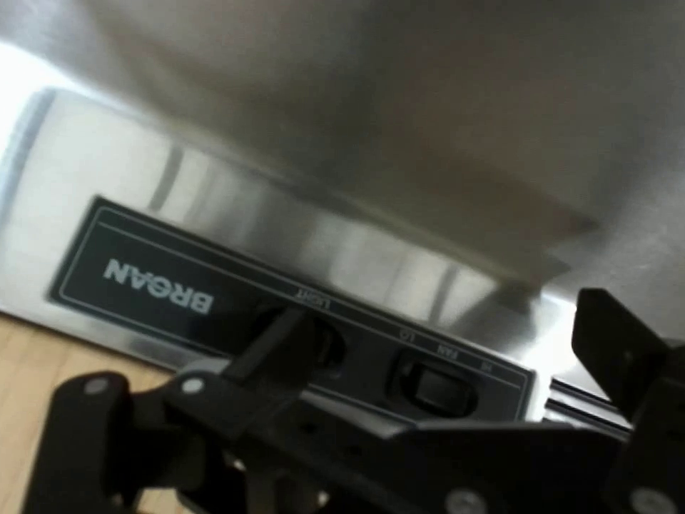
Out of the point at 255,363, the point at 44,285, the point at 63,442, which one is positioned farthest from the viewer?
the point at 44,285

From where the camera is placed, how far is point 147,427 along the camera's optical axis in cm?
9.4

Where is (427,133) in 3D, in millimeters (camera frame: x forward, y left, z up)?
(129, -21, 31)

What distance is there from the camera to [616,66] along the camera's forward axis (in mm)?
101

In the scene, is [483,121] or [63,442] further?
[483,121]

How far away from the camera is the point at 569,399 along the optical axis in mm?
175

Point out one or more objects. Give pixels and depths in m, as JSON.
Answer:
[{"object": "fan switch", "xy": [439, 392], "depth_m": 0.158}, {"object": "light switch", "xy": [331, 349], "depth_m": 0.154}]

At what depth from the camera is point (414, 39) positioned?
0.353ft

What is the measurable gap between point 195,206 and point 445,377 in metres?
0.090

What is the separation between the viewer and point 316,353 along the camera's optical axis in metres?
0.152

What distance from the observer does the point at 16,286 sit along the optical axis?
13.6 centimetres

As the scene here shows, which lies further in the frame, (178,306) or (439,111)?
(178,306)

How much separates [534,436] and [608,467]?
1.3 centimetres

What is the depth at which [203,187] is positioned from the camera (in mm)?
150

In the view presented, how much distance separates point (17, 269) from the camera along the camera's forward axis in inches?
5.38

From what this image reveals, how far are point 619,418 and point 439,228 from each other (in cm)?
9.2

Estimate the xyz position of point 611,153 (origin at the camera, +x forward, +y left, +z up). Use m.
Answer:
(0.120, -0.061, 0.024)

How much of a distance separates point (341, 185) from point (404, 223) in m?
0.023
